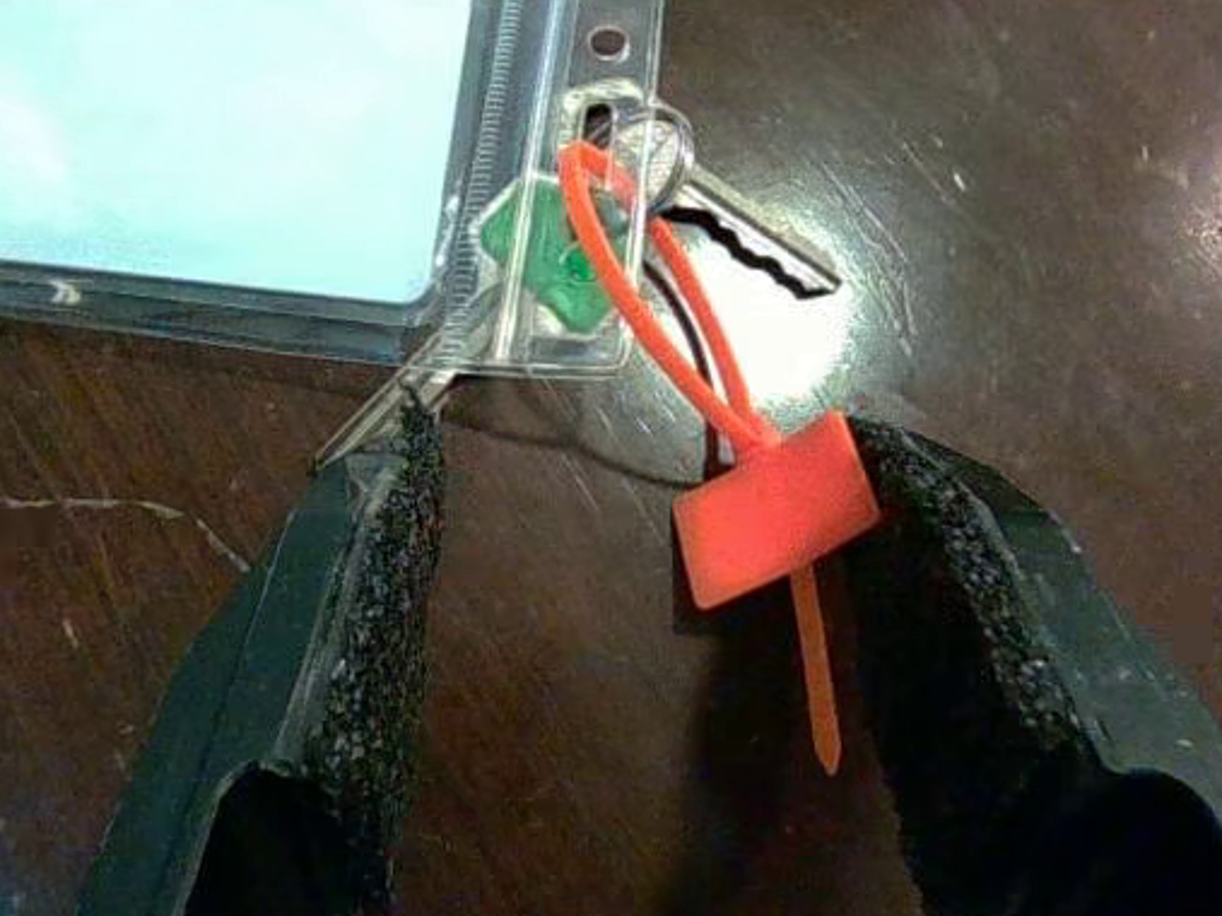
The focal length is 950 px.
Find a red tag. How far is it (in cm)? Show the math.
Pixel: (801, 497)
Endpoints: (744, 461), (802, 567)
Apparent span = √((802 − 744)² + (567 − 461)²) = 121 px
True span ≈ 1.4 cm
Depth = focal length × true span / apparent span = 950 × 1.4 / 121 = 11.0 cm
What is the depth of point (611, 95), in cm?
13.6
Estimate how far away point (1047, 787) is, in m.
0.07
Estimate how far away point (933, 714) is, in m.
0.08
